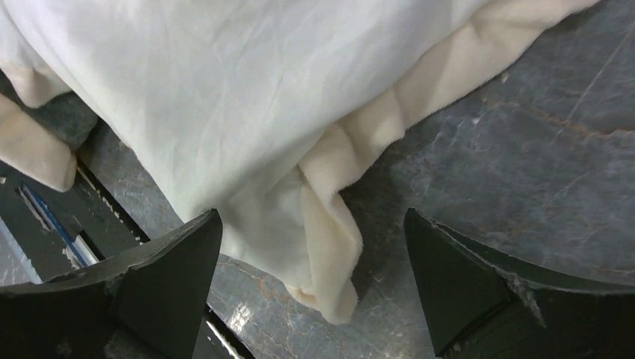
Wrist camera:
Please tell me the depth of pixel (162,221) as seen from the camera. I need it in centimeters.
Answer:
Somewhere near 24.7 cm.
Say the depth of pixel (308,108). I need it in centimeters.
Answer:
I'd estimate 13.5 cm.
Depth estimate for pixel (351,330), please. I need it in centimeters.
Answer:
Looks like 18.2 cm.
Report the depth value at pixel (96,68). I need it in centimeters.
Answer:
I'd say 14.9 cm.
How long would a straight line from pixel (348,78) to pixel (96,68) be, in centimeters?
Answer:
Around 11.7 cm, point to point.
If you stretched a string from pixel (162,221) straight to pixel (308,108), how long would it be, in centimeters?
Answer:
About 17.2 cm apart.
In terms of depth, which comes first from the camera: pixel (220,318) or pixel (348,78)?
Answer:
That's pixel (348,78).
